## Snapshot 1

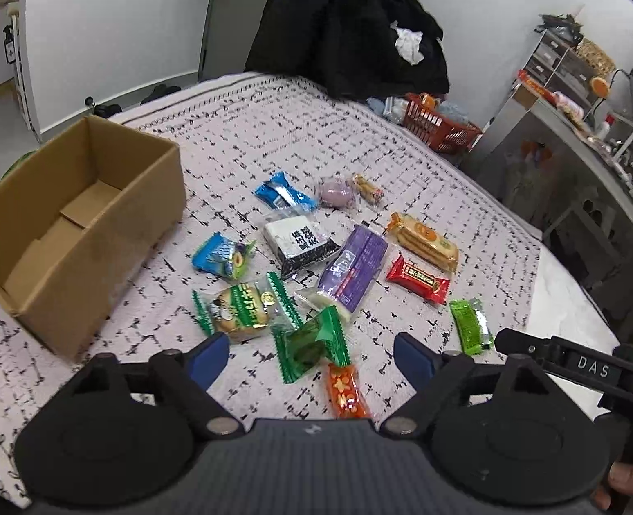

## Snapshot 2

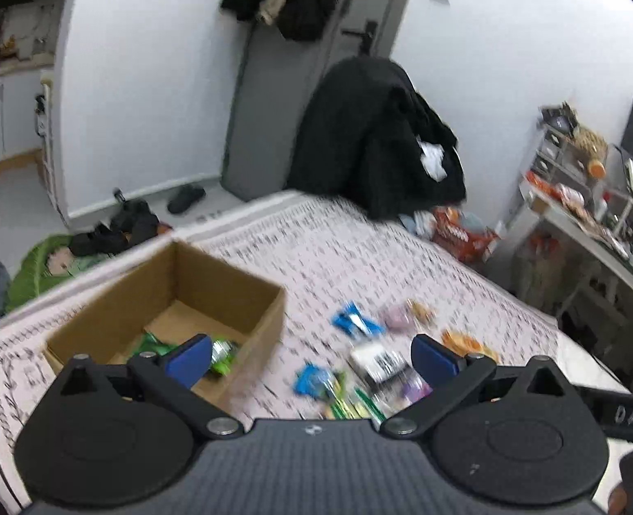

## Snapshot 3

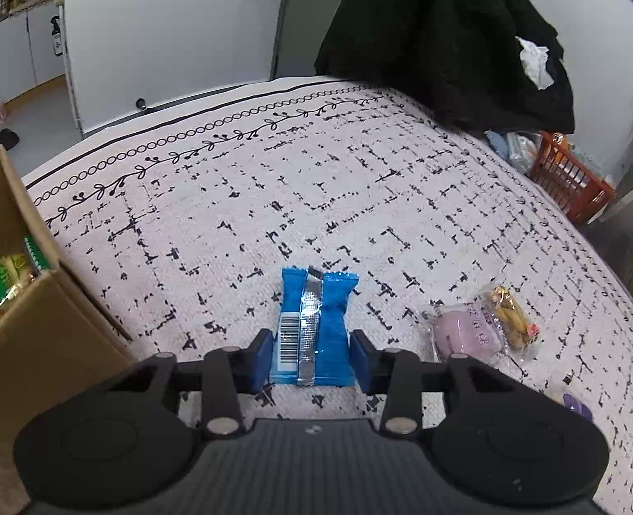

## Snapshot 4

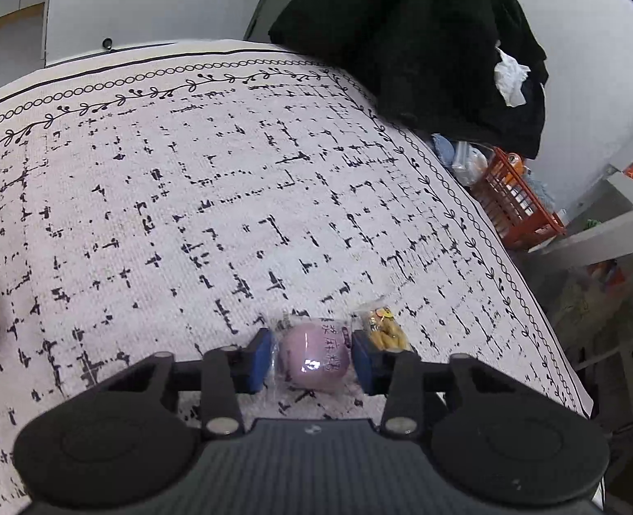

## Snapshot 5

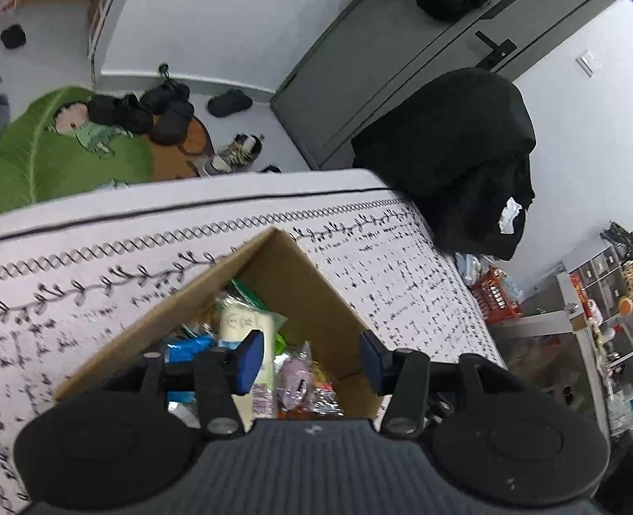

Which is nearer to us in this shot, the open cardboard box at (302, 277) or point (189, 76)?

The open cardboard box at (302, 277)

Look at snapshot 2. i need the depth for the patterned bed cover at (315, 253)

54.7 centimetres

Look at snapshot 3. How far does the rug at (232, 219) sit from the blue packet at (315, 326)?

10.7 centimetres

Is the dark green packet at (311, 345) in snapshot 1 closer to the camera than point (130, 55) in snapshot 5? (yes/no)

Yes

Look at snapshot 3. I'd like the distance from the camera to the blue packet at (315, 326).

15.2 centimetres

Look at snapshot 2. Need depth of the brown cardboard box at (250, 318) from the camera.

35.1 centimetres

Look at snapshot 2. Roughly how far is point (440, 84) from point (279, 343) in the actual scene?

105.3 centimetres

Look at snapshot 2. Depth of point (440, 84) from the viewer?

91.6 centimetres

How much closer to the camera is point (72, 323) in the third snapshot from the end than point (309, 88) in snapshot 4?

23.9 centimetres

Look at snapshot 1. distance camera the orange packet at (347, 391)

22.5 centimetres

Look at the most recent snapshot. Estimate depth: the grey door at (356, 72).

117.9 centimetres

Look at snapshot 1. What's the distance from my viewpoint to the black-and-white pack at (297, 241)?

30.7 centimetres

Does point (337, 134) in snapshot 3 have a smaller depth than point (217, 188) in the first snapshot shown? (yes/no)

Yes

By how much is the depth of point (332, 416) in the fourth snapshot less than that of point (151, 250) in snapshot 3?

3.4 centimetres

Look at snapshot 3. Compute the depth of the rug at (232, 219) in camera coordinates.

21.5 centimetres

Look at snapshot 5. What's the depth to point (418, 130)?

57.7 centimetres

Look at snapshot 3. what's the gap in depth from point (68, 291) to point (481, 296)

12.8 centimetres

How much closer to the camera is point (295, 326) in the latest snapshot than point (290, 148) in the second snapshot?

111.3 centimetres

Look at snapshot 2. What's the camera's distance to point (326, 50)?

110.6 centimetres

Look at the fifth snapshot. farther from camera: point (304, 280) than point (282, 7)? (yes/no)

No

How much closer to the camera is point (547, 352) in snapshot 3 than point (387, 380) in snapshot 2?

15.5 centimetres

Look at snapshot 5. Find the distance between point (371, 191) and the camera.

55.8 centimetres

